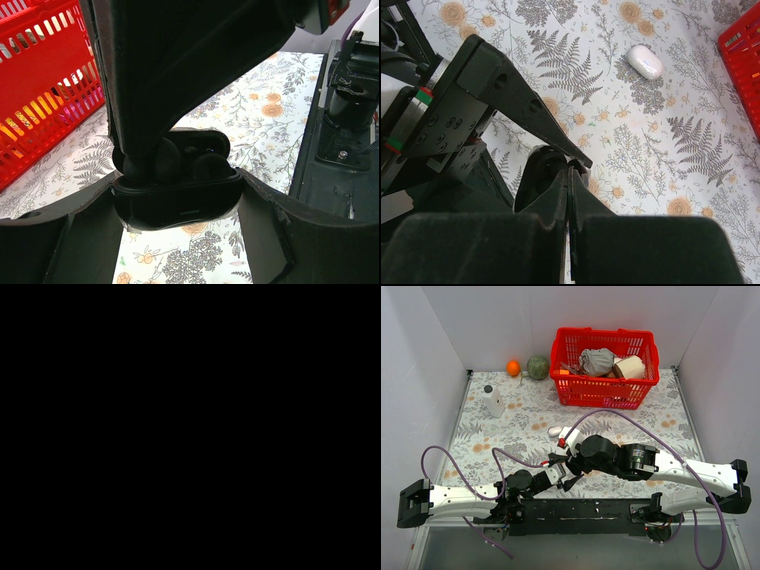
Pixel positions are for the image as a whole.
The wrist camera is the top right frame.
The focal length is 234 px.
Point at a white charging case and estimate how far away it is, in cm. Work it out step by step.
Location: (645, 60)
Opposite edges: (631, 49), (659, 76)
Size in pixels = √((659 - 631)² + (76 - 49)²) = 39 px
Real size ≈ 6.7 cm
Distance = focal length · real size / size in pixels = 234 · 6.7 / 39 = 40.2 cm
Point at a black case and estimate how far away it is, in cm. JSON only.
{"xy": [536, 178], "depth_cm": 15.9}
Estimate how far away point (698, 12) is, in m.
0.441
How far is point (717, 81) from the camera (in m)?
0.436
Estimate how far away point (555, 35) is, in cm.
39.7
